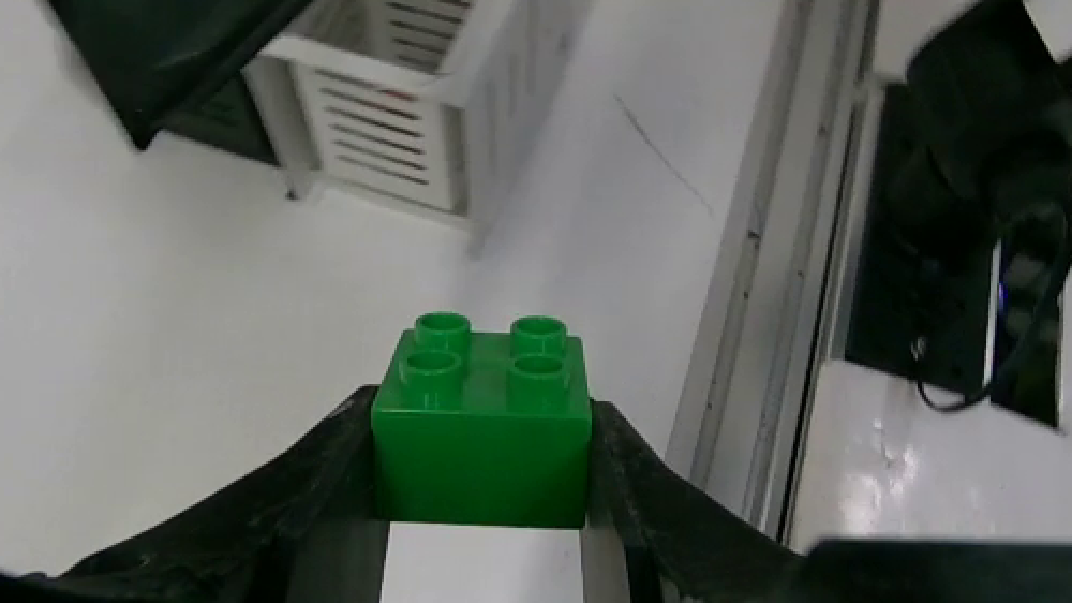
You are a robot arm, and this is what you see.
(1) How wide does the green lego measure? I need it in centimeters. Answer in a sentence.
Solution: The breadth of the green lego is about 3.1 cm.
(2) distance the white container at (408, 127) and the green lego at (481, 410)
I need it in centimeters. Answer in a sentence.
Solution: Going straight from the white container to the green lego covers 30.0 cm.
